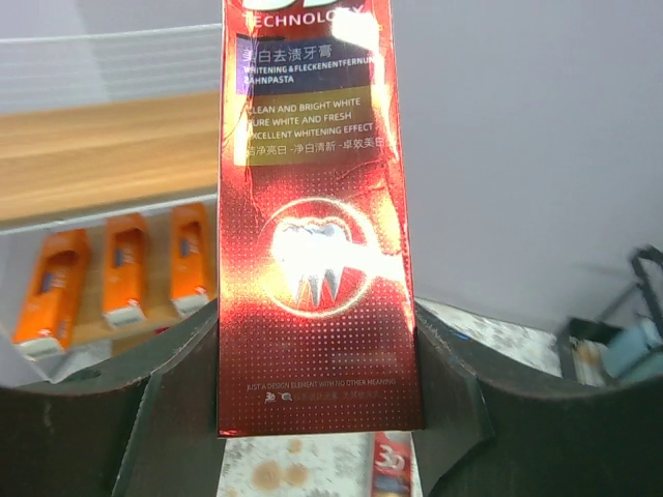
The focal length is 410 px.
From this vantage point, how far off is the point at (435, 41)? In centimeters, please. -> The point at (435, 41) sits about 49.0 cm away.
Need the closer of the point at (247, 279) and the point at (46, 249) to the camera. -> The point at (247, 279) is closer.
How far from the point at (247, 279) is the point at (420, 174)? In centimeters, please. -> About 54.6 cm apart.
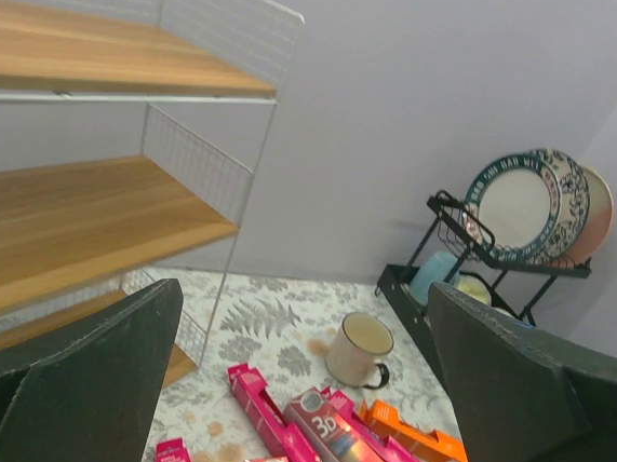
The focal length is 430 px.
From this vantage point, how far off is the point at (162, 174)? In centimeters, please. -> The point at (162, 174) sits about 52.9 cm away.
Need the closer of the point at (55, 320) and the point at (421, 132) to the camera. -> The point at (55, 320) is closer.
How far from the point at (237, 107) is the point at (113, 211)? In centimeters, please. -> About 30.0 cm apart.
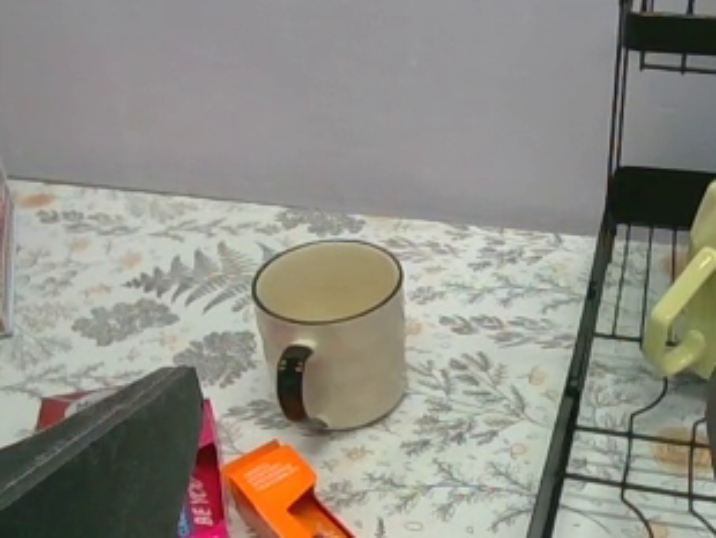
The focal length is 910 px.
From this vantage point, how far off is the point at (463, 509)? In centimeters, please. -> The point at (463, 509) sits about 49.3 cm away.
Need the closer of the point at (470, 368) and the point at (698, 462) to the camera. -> The point at (698, 462) is closer.
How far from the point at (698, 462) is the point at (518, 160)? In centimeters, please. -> About 31.3 cm apart.
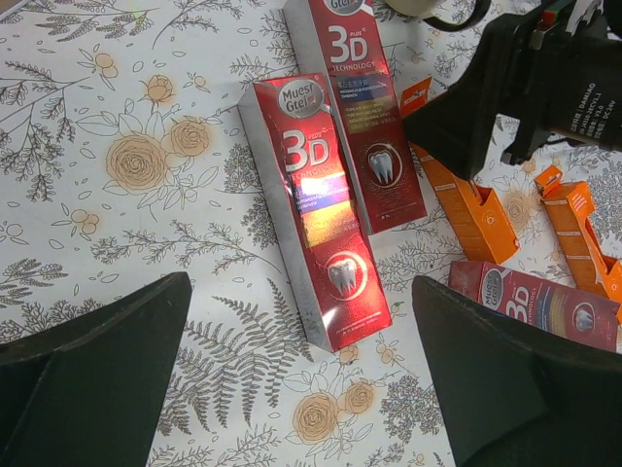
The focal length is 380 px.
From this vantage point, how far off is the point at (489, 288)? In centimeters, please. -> The point at (489, 288) sits about 32.9 cm away.
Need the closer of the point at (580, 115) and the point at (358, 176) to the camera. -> The point at (580, 115) is closer.
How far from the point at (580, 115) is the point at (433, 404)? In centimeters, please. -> About 26.4 cm apart.
